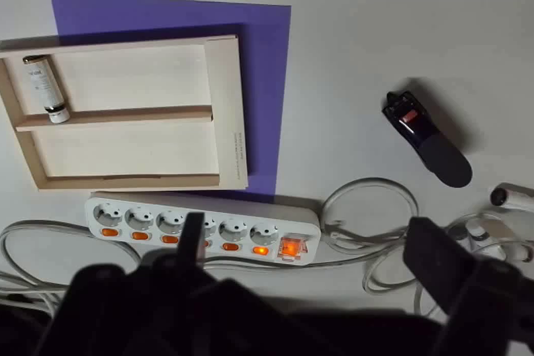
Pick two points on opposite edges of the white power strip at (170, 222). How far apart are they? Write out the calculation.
True size ~ 31.2 cm
Edges: (86, 213), (319, 238)
Size in the image = sqrt((319 - 86)**2 + (238 - 213)**2) = 234 px
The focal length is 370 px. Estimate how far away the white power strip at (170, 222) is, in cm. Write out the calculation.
Distance = focal length * true size / size in the image = 370 * 31.2 / 234 = 49.3 cm
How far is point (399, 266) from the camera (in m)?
0.571
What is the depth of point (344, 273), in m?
0.578
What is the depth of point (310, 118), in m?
0.454
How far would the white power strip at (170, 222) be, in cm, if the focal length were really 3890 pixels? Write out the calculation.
Distance = focal length * true size / size in the image = 3890 * 31.2 / 234 = 518.7 cm
